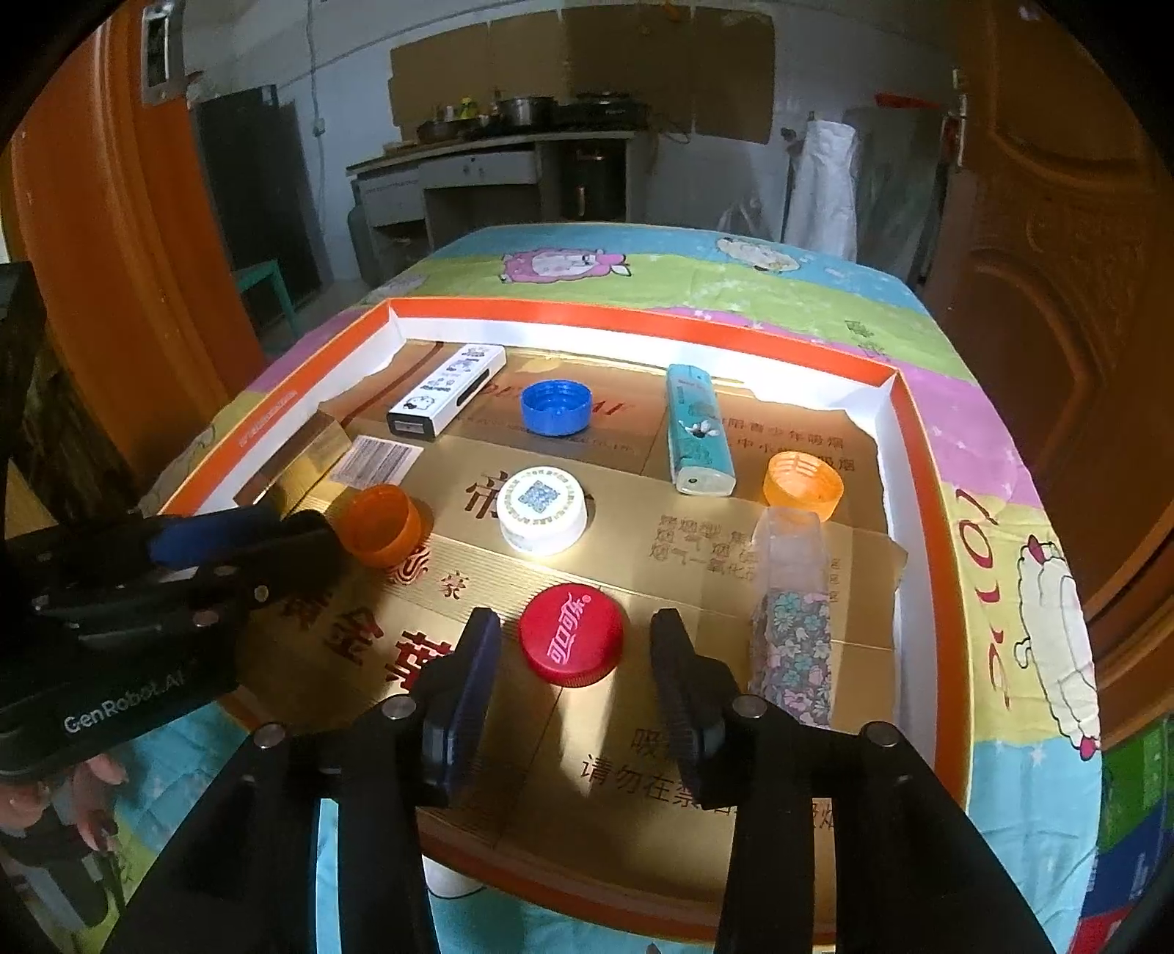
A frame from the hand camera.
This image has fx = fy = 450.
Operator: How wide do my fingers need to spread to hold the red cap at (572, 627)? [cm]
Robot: approximately 2.9cm
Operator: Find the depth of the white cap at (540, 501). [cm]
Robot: approximately 14.9cm
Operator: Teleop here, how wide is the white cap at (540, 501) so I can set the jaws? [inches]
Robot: approximately 1.1in
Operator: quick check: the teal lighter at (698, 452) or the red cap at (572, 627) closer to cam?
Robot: the red cap
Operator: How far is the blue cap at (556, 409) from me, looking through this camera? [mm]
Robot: approximately 198mm
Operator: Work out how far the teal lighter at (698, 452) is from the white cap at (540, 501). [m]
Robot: approximately 0.060m
